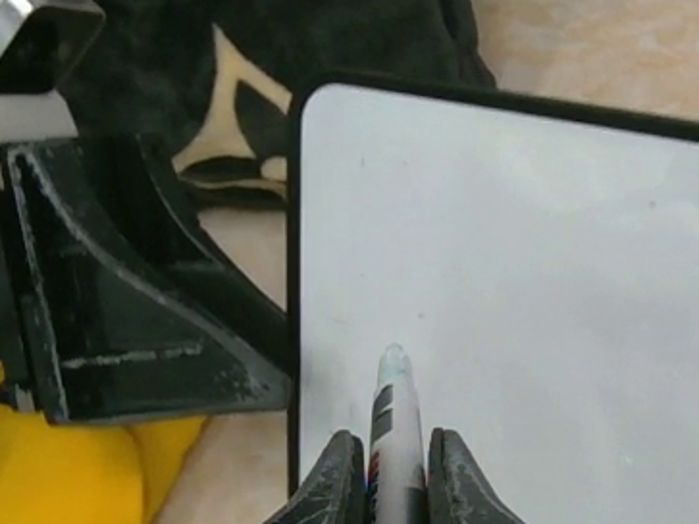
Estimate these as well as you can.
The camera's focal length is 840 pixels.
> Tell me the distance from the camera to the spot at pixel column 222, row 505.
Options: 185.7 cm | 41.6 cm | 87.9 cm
41.6 cm
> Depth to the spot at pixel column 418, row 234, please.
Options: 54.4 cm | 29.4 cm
29.4 cm
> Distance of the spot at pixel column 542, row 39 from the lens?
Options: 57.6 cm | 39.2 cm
57.6 cm
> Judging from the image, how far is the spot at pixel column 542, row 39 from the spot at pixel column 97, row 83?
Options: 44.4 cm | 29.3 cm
29.3 cm
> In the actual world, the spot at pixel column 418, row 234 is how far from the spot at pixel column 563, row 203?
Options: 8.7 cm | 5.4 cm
5.4 cm
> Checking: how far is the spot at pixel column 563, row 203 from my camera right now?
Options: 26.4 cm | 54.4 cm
26.4 cm
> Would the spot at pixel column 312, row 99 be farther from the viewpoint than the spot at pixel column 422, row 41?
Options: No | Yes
No
